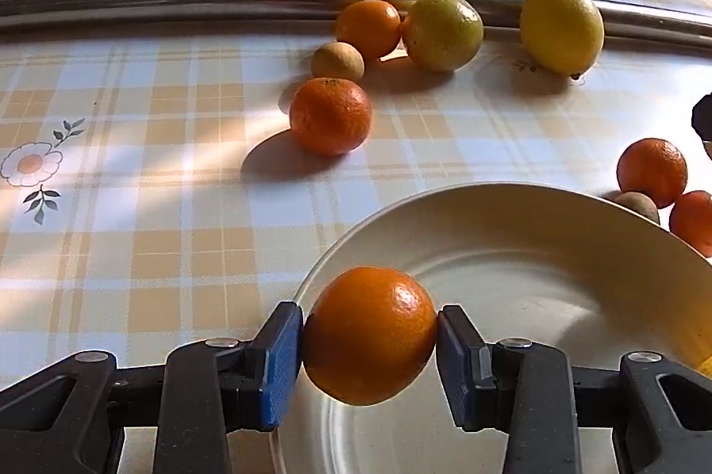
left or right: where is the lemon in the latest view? right
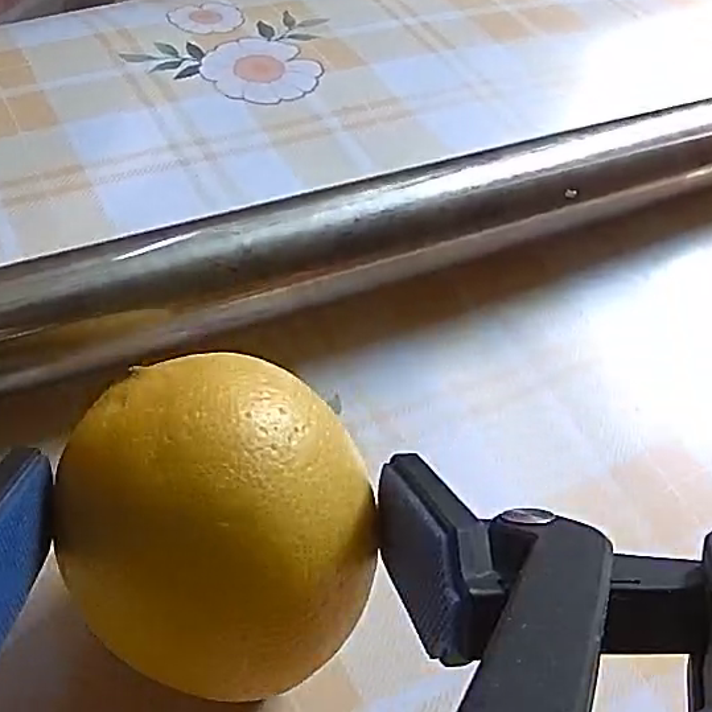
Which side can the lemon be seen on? left
